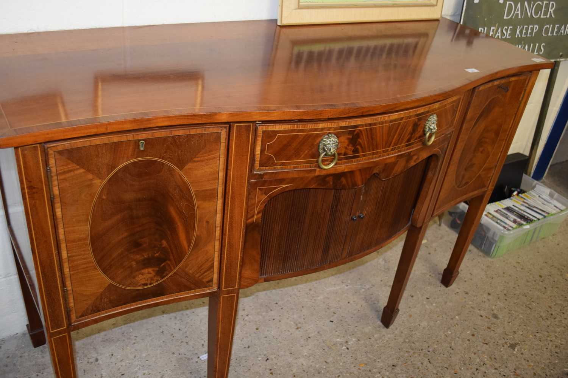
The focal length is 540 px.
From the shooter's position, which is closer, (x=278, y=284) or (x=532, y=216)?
(x=278, y=284)

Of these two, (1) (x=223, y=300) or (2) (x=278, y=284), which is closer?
(1) (x=223, y=300)

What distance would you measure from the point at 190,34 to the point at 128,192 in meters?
0.53

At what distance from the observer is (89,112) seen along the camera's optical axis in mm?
929

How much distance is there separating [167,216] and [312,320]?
929 millimetres

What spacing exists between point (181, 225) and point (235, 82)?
1.05 feet

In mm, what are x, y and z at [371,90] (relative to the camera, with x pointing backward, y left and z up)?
(-1180, -193, 218)

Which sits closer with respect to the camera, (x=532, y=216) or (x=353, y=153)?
(x=353, y=153)

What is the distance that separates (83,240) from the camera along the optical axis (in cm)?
104

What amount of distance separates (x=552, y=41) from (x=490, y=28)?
43 cm

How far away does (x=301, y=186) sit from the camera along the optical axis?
1.19 meters

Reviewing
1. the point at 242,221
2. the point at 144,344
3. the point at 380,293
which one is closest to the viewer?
the point at 242,221

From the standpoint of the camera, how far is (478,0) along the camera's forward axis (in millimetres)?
1999

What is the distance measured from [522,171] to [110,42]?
211cm

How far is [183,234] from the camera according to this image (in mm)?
1148

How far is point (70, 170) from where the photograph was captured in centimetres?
94

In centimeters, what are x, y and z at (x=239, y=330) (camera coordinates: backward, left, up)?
(-181, 15, -48)

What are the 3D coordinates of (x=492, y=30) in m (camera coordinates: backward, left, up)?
(-2.09, -0.81, 0.62)

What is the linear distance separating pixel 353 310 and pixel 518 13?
1344 mm

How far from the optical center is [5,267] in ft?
5.21

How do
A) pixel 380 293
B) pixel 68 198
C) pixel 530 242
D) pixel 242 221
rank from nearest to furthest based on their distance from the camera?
1. pixel 68 198
2. pixel 242 221
3. pixel 380 293
4. pixel 530 242

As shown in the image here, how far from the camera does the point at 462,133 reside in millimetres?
1487

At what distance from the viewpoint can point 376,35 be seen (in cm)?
154
